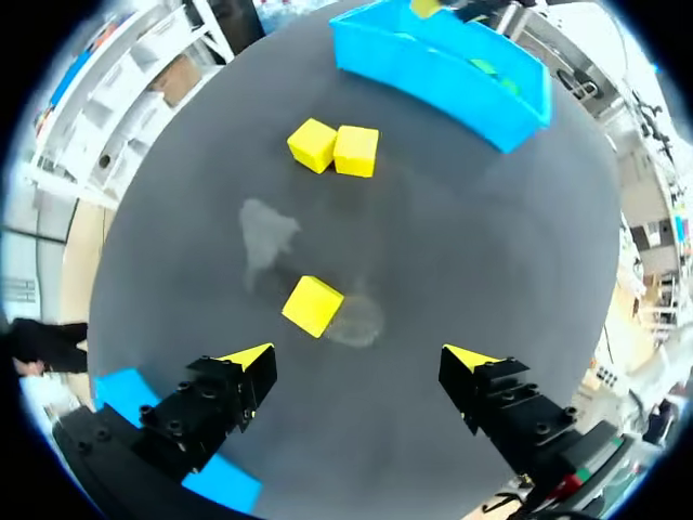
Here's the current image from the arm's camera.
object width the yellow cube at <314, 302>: 0.03 m
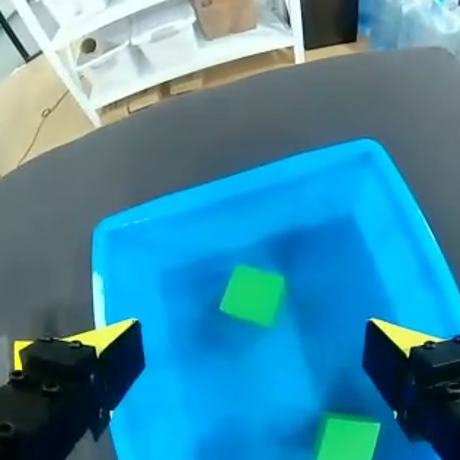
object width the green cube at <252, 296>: 0.03 m
